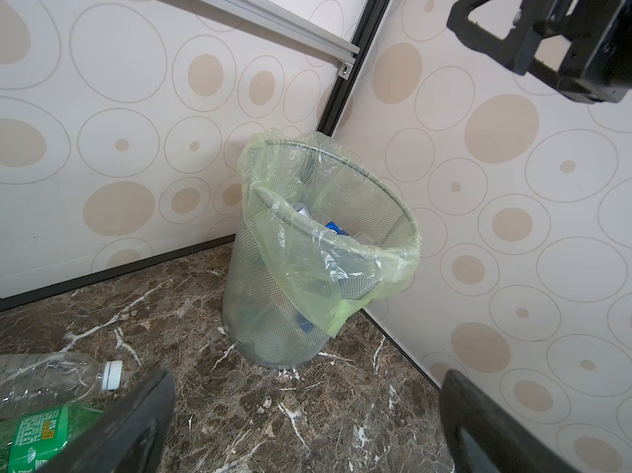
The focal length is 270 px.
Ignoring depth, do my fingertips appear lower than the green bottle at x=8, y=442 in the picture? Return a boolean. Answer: False
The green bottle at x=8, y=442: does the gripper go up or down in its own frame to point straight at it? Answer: Down
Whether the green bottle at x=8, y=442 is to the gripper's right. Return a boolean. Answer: False
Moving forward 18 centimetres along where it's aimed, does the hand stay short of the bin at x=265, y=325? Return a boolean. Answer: True
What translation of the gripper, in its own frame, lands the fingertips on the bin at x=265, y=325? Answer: Left by 5.7 centimetres / down by 21.0 centimetres / forward by 24.3 centimetres
